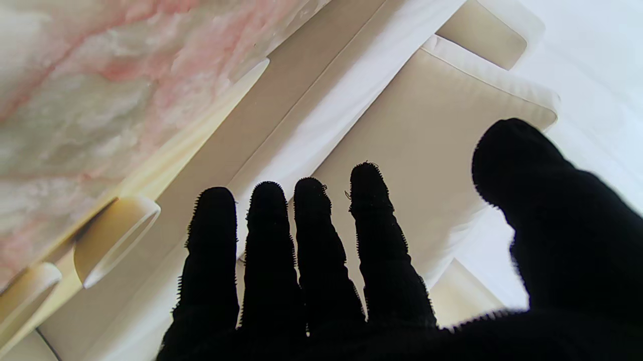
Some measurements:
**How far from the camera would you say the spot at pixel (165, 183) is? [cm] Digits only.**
36.4

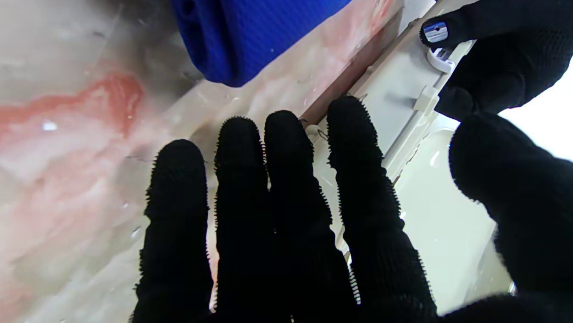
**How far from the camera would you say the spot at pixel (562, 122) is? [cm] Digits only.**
46.3

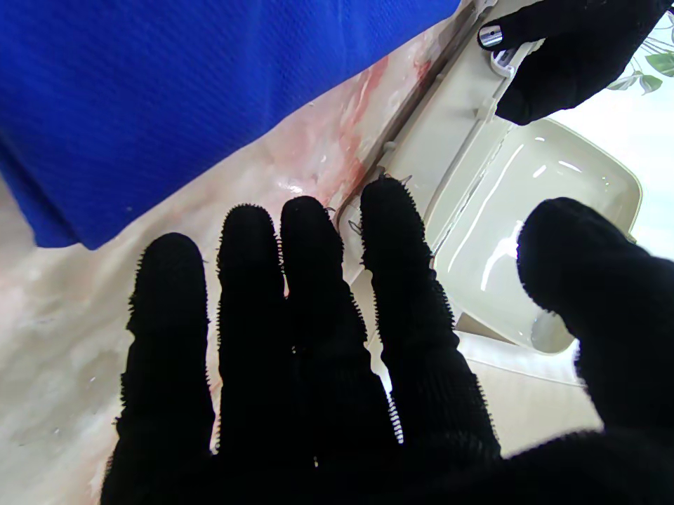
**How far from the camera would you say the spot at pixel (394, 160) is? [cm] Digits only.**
33.4

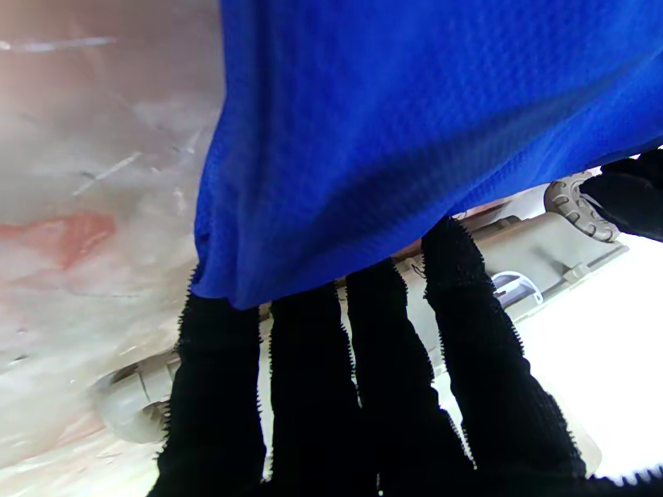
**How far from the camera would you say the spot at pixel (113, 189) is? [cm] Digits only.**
11.0

